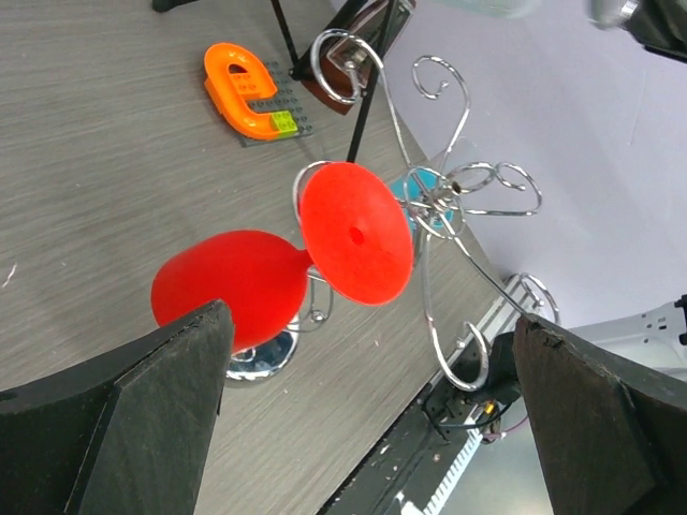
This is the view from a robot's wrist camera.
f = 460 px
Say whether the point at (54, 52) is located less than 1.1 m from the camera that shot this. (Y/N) Y
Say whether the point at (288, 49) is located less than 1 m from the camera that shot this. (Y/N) Y
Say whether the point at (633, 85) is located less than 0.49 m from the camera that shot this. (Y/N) N
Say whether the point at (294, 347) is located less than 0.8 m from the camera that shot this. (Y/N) Y
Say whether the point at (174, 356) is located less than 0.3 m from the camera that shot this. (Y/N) Y
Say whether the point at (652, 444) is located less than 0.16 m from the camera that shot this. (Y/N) Y
